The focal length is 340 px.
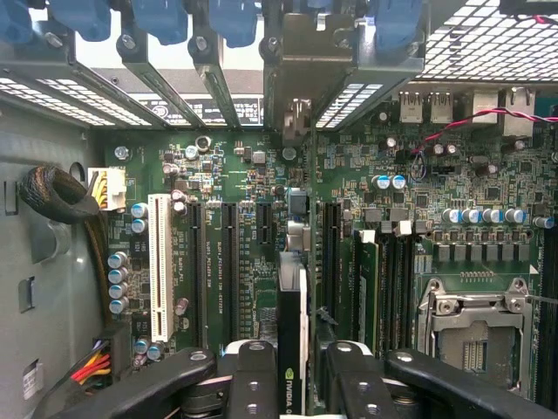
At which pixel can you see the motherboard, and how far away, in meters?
(262, 236), 0.208 meters

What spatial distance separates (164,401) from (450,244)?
188 millimetres

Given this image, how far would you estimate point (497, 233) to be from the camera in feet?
0.707

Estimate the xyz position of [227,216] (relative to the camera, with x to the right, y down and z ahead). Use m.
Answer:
(-0.030, 0.002, 0.207)

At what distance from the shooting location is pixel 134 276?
208 millimetres

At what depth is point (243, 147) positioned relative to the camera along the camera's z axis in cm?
20.6

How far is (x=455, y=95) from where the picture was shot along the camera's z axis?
0.191 metres

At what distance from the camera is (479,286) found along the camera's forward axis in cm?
21.8

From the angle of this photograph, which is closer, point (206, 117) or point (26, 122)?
point (26, 122)

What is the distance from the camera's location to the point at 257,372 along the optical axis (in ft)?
0.303

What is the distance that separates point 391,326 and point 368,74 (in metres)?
0.163

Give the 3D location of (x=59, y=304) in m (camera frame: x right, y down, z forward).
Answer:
(-0.110, 0.046, 0.172)

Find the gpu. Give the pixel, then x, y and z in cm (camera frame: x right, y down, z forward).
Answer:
(292, 350), at (0.5, 5.2, 13.0)

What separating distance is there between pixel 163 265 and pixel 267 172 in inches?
3.21

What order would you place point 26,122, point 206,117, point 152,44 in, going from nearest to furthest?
point 152,44
point 26,122
point 206,117

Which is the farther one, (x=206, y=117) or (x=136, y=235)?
(x=136, y=235)

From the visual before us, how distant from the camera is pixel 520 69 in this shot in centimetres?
15.7

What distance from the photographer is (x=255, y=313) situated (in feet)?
0.702

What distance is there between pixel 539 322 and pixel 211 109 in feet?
0.822
